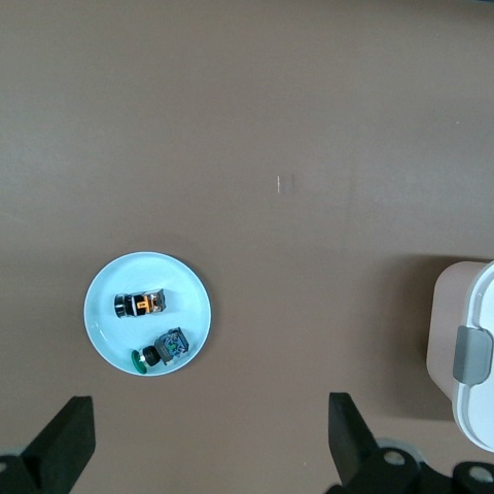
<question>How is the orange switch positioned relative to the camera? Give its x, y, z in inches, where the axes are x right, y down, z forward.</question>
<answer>(-5.4, 3.0, 22.3)</answer>
